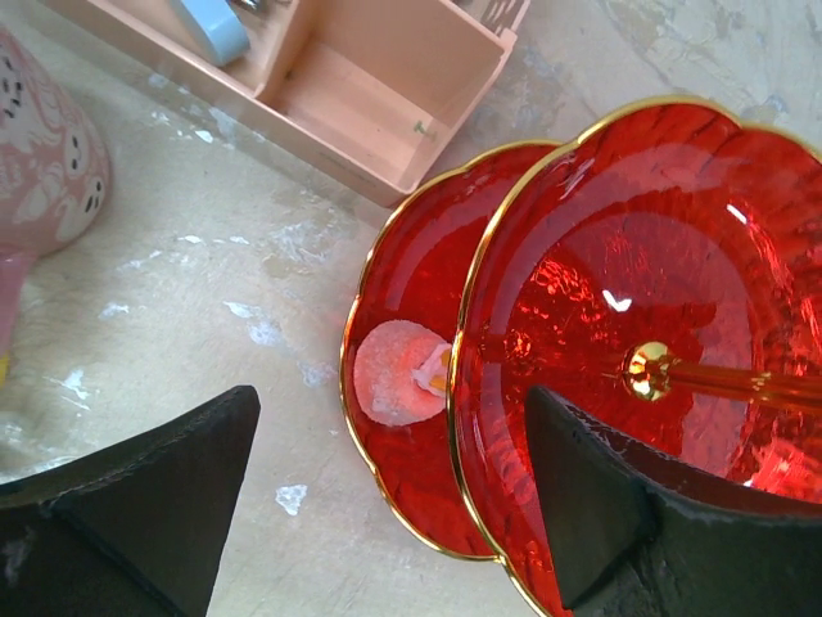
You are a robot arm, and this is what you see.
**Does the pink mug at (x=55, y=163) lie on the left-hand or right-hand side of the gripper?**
Left.

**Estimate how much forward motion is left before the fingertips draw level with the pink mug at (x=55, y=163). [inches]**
Roughly 3.0 in.

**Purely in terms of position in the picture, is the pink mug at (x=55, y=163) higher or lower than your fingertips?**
Higher.

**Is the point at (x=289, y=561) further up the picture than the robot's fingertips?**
No.

